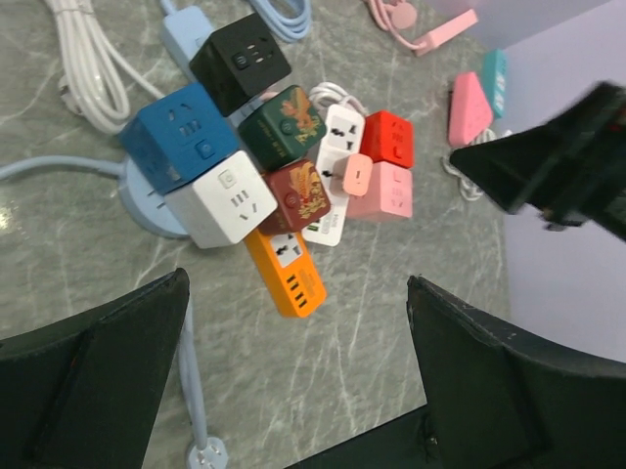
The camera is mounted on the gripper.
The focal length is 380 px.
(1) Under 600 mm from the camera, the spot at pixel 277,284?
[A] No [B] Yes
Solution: [B] Yes
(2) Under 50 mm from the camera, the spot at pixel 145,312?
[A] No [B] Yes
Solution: [A] No
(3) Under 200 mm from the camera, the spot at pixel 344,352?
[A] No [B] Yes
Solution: [A] No
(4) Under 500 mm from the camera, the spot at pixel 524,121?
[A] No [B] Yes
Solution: [A] No
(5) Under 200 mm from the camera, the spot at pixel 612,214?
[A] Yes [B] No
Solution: [B] No
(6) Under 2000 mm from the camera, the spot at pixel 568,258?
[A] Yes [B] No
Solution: [A] Yes
